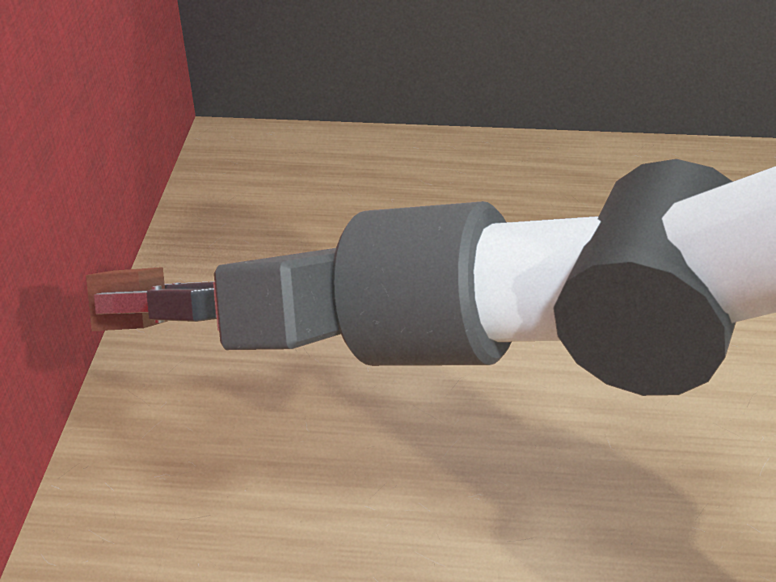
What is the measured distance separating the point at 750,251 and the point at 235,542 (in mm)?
370

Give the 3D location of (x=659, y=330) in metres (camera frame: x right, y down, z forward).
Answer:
(0.102, 0.015, 0.390)

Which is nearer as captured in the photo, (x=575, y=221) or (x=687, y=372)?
(x=687, y=372)

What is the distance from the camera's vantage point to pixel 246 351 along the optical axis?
732mm

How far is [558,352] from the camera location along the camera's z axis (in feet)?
2.387

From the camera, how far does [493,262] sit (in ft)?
1.395

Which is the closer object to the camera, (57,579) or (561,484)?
(57,579)

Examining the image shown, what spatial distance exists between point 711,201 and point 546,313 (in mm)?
79

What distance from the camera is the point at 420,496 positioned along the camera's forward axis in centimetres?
63.6

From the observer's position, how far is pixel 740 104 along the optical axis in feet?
2.972

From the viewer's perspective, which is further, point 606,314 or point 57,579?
point 57,579

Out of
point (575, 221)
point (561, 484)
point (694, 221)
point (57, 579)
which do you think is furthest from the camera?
point (561, 484)

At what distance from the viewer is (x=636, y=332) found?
0.396 metres

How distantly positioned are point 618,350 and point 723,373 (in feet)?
1.107

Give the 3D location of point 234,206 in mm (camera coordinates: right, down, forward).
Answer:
(-126, -70, 859)

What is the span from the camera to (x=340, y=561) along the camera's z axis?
602 mm

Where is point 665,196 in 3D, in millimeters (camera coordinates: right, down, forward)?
(108, -37, 406)

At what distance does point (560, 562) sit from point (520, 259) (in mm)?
251

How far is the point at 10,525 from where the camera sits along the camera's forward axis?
0.605 m

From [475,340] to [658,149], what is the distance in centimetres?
54.5

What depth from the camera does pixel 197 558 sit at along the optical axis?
1.984ft

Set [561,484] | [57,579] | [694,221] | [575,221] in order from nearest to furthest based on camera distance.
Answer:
[694,221] < [575,221] < [57,579] < [561,484]

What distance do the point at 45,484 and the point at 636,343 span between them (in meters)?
0.407
